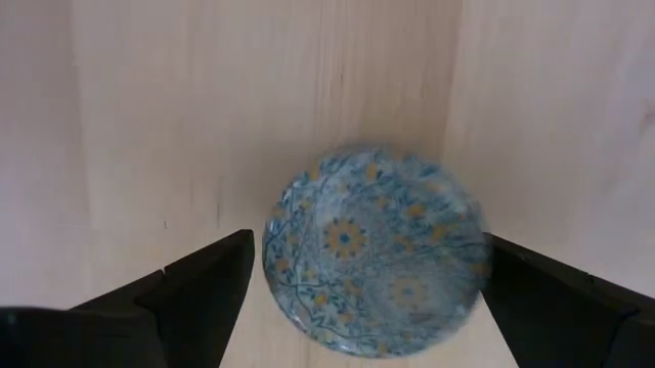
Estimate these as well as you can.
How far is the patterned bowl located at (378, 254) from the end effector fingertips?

Approximately 17 millimetres.

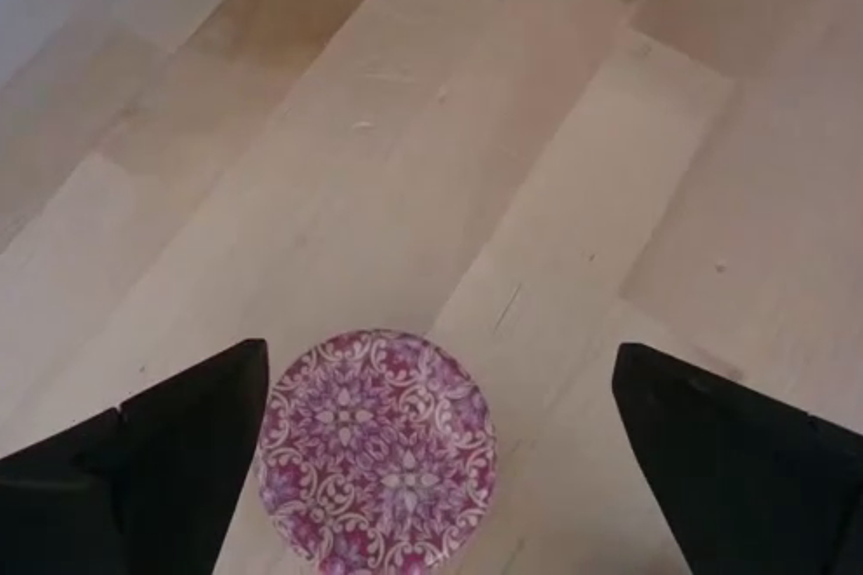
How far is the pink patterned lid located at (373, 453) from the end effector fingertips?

Approximately 47 millimetres.

